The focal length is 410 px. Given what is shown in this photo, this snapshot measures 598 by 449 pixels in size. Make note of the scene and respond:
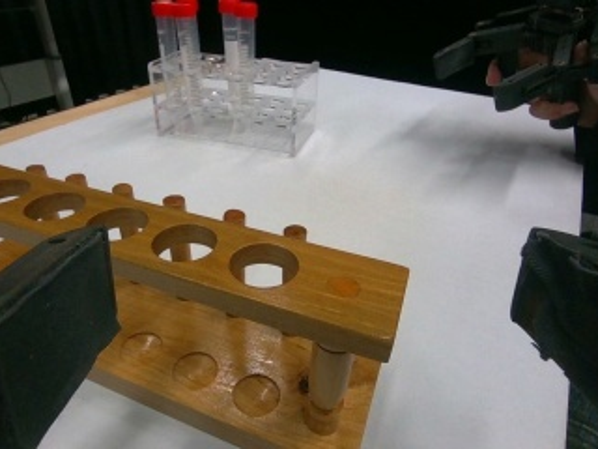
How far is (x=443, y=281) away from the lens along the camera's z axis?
0.260 metres

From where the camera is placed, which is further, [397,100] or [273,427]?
[397,100]

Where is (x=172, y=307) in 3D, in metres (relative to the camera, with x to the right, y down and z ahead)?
(-0.066, 0.043, 0.208)

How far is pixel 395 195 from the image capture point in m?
0.346

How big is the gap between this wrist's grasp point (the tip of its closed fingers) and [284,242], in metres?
0.031

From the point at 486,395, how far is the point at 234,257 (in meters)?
0.141

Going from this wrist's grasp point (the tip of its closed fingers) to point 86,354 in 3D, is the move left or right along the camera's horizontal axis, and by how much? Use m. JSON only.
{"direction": "left", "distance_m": 0.044}

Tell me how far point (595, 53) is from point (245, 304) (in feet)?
1.160

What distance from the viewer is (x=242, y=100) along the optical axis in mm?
388

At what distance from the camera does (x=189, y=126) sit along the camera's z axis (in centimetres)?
42.0

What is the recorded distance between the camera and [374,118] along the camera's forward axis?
19.52 inches

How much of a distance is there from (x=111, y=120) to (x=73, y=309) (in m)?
0.453

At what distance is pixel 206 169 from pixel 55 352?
1.043 feet

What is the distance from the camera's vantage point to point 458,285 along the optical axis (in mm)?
258

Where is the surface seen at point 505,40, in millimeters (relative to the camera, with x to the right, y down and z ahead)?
(189, -169, 383)

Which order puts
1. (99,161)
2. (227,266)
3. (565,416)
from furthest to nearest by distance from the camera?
1. (99,161)
2. (565,416)
3. (227,266)

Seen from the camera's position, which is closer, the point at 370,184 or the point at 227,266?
the point at 227,266

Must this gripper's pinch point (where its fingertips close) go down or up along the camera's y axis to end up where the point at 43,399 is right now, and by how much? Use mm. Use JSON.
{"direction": "down", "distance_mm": 21}

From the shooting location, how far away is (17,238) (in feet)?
0.480

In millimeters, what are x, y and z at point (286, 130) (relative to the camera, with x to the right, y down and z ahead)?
(-12, -91, 393)

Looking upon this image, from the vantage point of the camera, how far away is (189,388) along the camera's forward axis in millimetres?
172

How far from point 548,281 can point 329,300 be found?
0.057m

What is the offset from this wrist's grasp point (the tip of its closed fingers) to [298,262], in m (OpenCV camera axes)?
(-0.003, 0.005, 0.022)

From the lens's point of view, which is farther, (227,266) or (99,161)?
(99,161)

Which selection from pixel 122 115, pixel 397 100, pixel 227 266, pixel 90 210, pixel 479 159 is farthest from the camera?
pixel 397 100

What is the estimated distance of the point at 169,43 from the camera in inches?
15.14

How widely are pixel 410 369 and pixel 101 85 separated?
2.564 meters
